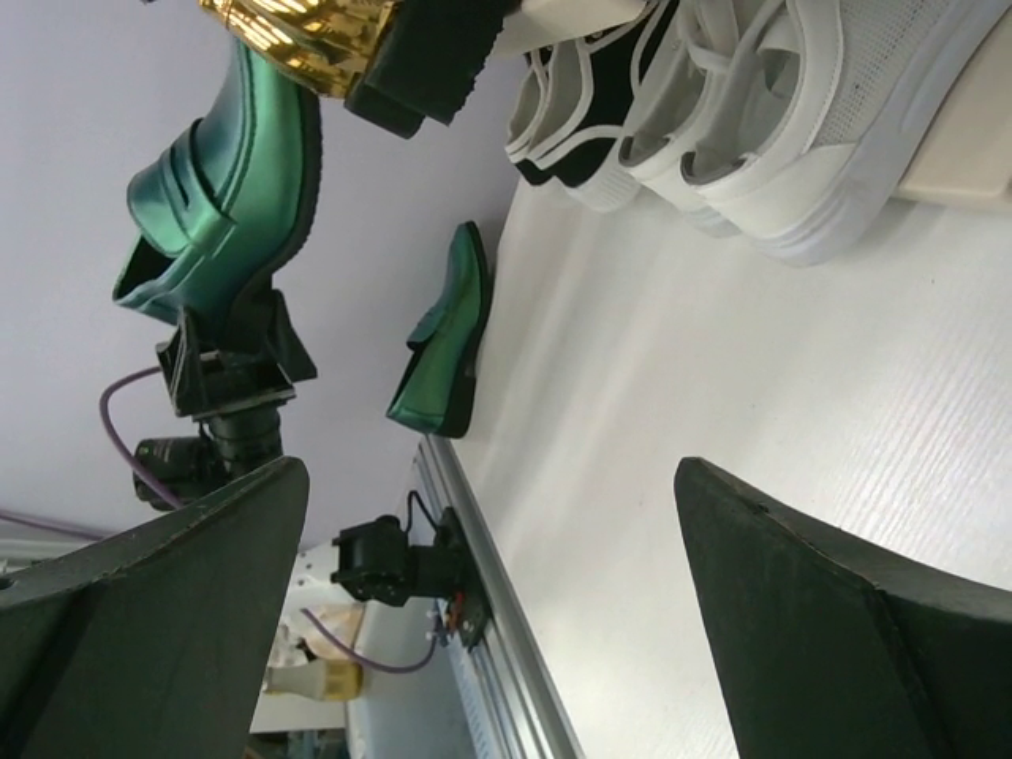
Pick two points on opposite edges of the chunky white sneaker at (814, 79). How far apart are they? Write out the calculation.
True size ≈ 9.5 cm
Endpoints: (745, 36), (918, 145)
Size in pixels = sqrt((918 - 745)^2 + (145 - 36)^2) = 204 px
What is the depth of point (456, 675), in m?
0.737
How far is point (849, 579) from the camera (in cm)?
7.8
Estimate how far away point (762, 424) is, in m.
0.378
